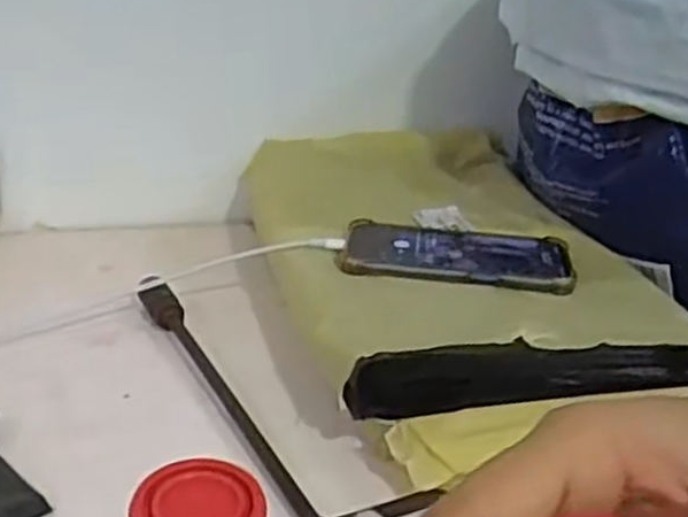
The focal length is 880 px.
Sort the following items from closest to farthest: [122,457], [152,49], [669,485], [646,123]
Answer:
1. [669,485]
2. [122,457]
3. [646,123]
4. [152,49]

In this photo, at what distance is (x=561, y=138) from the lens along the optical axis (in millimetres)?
688

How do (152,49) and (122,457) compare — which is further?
(152,49)

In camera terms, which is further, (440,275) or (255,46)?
(255,46)

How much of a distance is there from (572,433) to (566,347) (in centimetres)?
35.4

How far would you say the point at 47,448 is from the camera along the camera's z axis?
0.52 metres

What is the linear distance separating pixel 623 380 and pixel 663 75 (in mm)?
215

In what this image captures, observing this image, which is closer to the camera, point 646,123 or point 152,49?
point 646,123

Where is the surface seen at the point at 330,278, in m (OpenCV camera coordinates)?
(-0.009, 0.014, 0.611)

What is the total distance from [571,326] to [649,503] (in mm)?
368

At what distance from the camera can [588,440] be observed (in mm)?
192

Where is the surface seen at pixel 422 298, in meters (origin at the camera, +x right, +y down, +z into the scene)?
(0.052, 0.026, 0.586)

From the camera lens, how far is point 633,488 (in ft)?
0.63

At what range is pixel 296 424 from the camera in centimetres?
56.2

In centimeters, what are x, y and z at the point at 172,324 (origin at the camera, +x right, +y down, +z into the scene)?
(-12.5, 4.8, 64.7)

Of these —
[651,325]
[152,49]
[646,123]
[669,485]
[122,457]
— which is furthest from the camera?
[152,49]

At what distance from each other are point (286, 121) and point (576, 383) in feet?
1.36

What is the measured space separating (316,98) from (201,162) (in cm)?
12.3

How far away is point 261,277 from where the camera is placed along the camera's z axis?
2.337 ft

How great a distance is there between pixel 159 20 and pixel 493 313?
0.42 metres

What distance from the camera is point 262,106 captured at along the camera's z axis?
2.707 feet

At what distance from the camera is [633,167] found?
2.127 feet

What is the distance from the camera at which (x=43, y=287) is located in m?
0.71
